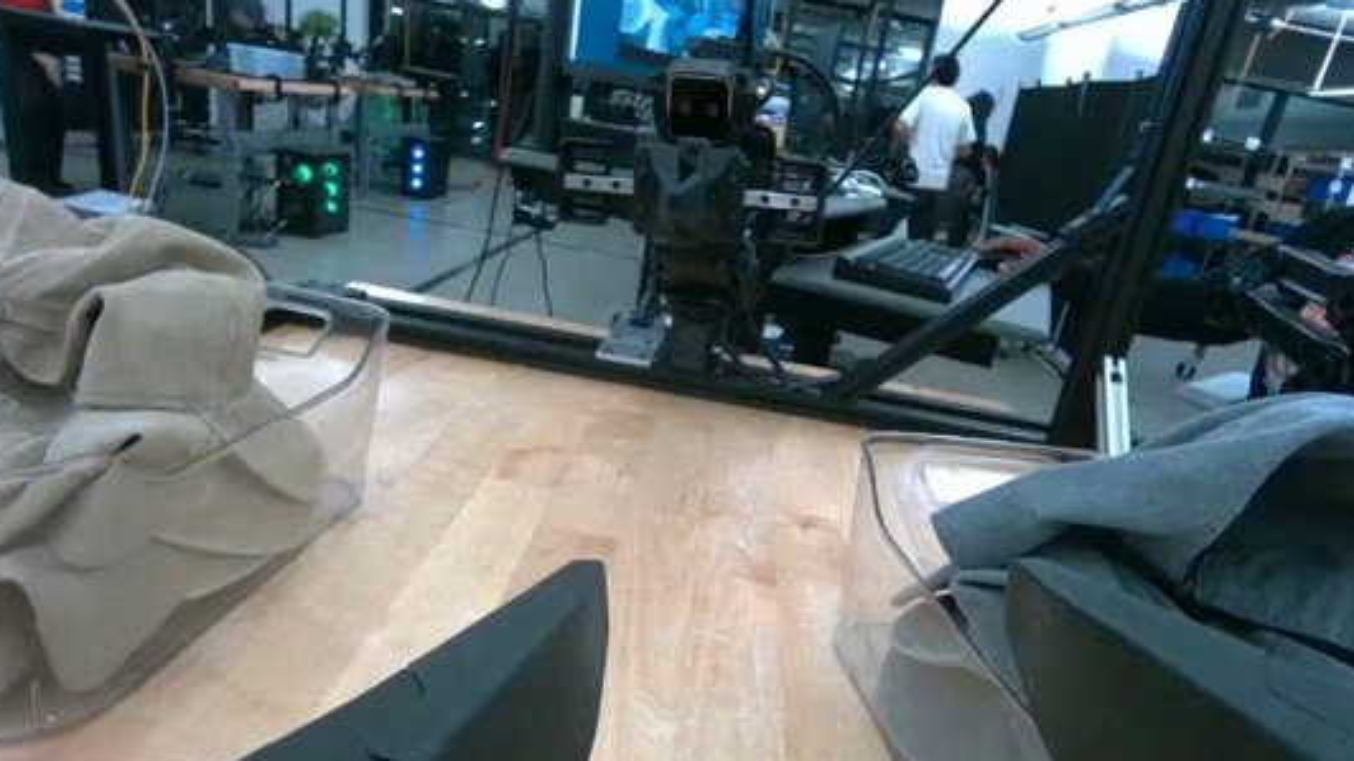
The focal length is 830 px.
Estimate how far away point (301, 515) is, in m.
0.408
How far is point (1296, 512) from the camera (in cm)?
28.9
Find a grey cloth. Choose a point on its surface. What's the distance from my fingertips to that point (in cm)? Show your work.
Where the fingertips would meet: at (798, 585), depth ≈ 11.0 cm
Grey cloth: at (1312, 520), depth ≈ 28.8 cm
Forward = object depth - fingertip depth = 28.8 - 11.0 = 17.8 cm
Right of the fingertips ≈ 19.8 cm
Down from the fingertips ≈ 0.9 cm
Total distance = √(forward² + right² + down²) = √(17.8² + 19.8² + 0.9²) = 26.6 cm
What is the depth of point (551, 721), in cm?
8.4
